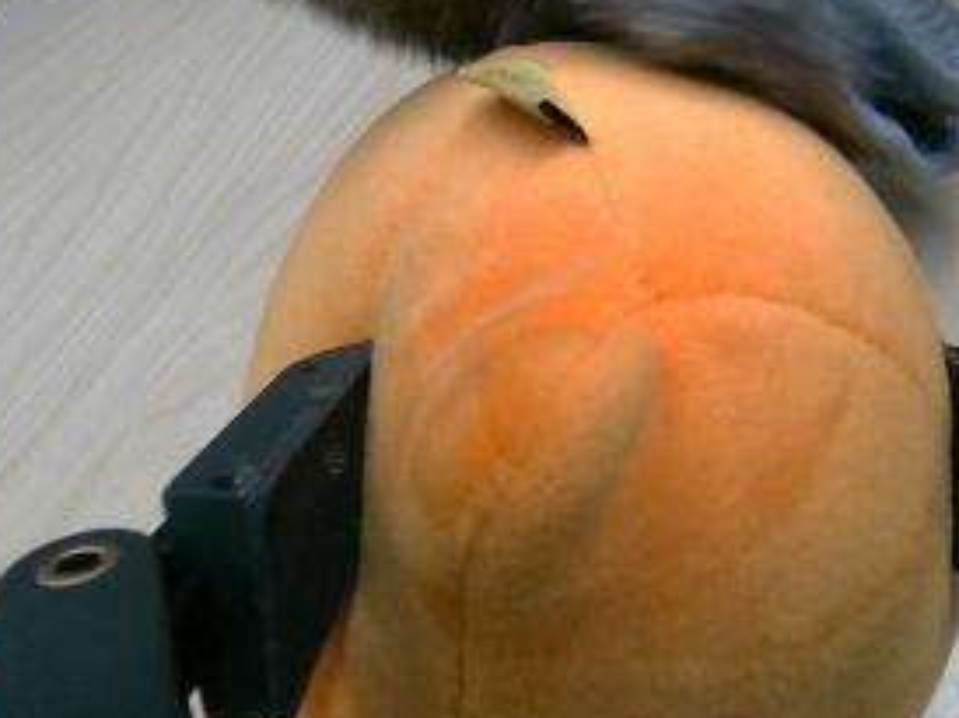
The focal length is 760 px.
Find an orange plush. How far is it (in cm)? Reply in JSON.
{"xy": [659, 583], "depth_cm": 6.5}
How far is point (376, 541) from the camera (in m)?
0.075
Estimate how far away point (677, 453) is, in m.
0.065
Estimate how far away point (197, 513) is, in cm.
5.9
